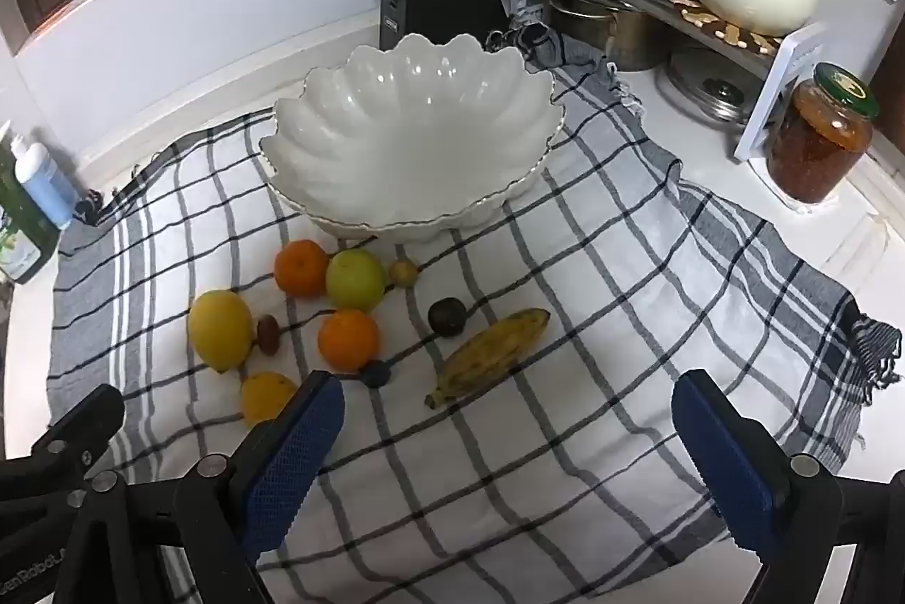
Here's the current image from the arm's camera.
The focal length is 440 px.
The span of the spotted banana at pixel <491, 355> along its longest direction is 10.7 cm.
Comparing the rack at pixel <719, 37> and the spotted banana at pixel <491, 355>, the smaller distance from the camera belongs to the spotted banana.
As for the jar at pixel <820, 139> and the checked cloth at pixel <537, 472>, the farther away is the jar.
To grasp the spotted banana at pixel <491, 355>, the gripper must open about 3.6 cm.
The camera sees the white scalloped bowl at pixel <410, 139> at a depth of 44.3 cm.
